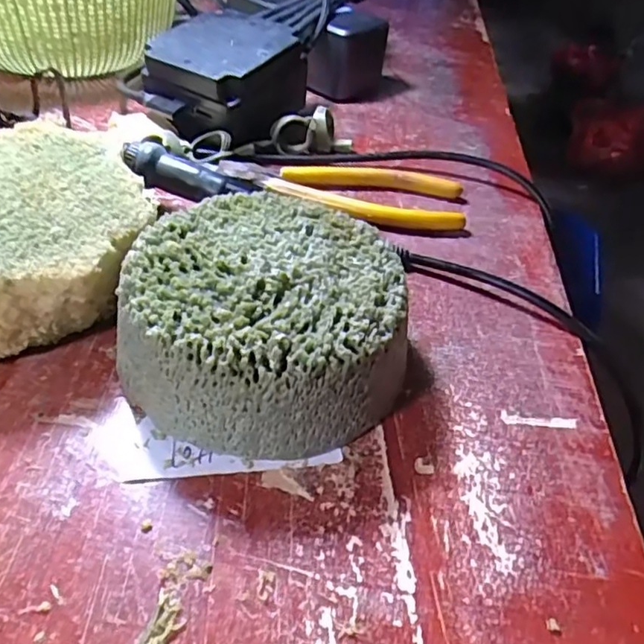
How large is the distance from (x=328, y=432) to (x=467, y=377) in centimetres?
7.1

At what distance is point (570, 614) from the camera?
170 mm

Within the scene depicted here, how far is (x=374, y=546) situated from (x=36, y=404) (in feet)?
0.417

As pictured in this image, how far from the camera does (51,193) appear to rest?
0.757 ft

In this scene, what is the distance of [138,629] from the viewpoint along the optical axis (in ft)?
0.510

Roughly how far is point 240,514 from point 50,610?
5.7 centimetres

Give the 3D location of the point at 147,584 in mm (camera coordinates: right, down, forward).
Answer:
(-49, 74, 164)

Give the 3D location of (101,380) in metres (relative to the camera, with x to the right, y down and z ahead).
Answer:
(-0.083, 0.022, 0.218)

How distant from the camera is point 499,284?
27.5 centimetres

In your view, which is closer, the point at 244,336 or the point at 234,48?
the point at 244,336

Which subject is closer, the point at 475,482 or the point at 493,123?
the point at 475,482

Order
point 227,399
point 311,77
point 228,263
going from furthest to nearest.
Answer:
point 311,77 > point 228,263 > point 227,399

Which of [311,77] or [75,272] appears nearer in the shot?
[75,272]

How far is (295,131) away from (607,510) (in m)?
0.266

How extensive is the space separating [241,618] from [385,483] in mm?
63

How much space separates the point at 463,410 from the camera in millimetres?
224

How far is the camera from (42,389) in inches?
8.35

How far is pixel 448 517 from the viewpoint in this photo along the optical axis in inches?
7.48

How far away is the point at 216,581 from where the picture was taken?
167 mm

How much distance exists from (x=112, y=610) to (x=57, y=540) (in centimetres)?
2.8

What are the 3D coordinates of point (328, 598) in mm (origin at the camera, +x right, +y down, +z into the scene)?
(2, 79, 167)

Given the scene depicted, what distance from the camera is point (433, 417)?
0.723ft

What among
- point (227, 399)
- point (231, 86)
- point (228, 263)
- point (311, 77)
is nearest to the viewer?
point (227, 399)
